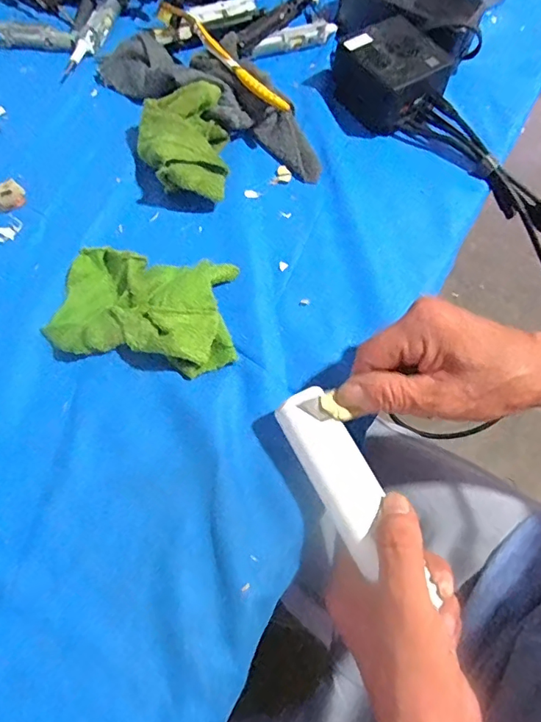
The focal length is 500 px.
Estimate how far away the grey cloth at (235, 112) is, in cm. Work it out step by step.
Opposite edges: (100, 59), (320, 164)
Real size: about 21.5 cm
Apparent size = sqrt((320 - 100)^2 + (164 - 59)^2) = 244 px
Depth = focal length * real size / apparent size = 500 * 21.5 / 244 = 44.1 cm
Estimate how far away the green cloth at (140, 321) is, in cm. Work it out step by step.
Opposite edges: (41, 329), (237, 357)
Real size: about 14.0 cm
Apparent size = sqrt((237 - 41)^2 + (357 - 329)^2) = 198 px
Depth = focal length * real size / apparent size = 500 * 14.0 / 198 = 35.4 cm
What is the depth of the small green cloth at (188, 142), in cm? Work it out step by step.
Opposite edges: (203, 80), (203, 198)
Real size: about 9.8 cm
Apparent size = 198 - 80 = 118 px
Depth = focal length * real size / apparent size = 500 * 9.8 / 118 = 41.5 cm
